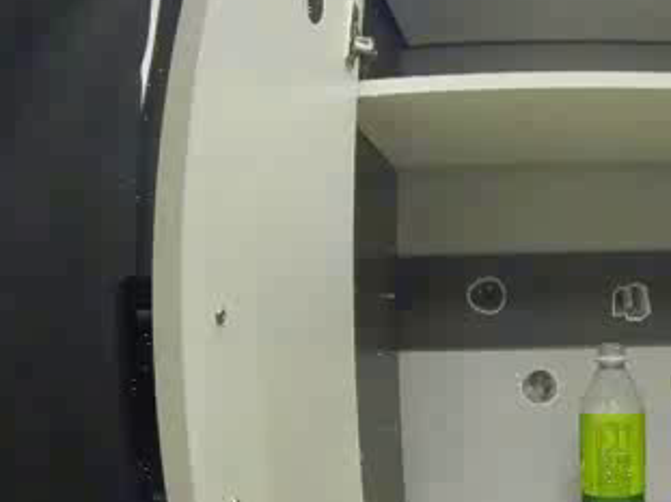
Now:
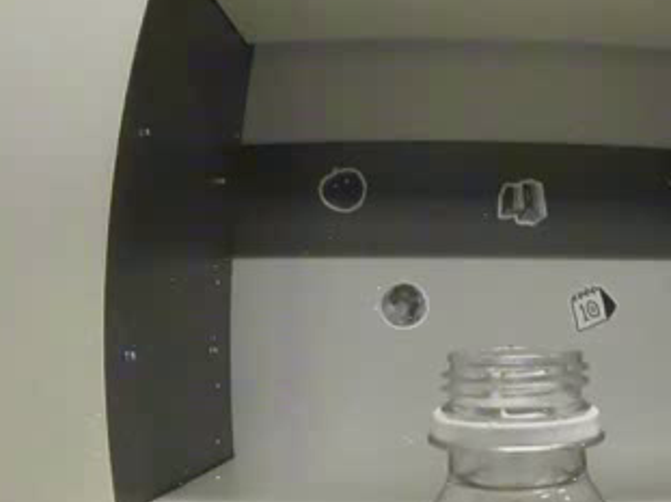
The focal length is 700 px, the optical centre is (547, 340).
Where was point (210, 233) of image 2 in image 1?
[384, 336]
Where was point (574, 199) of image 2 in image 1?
out of view
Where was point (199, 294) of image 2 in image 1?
[383, 389]
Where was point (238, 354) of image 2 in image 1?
[406, 426]
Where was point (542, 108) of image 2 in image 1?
[644, 220]
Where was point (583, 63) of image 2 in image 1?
out of view
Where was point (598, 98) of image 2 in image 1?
out of view
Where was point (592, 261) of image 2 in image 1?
out of view
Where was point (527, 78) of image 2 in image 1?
[630, 194]
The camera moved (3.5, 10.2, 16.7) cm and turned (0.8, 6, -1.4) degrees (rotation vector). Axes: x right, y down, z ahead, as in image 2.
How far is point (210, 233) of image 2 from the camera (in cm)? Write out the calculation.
In image 1: (384, 336)
Lens distortion: too large to triangulate
Depth by eye ≈ 51.8 cm
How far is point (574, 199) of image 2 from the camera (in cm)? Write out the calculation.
In image 1: out of view, so can't triangulate
Depth by eye ≈ 62.1 cm
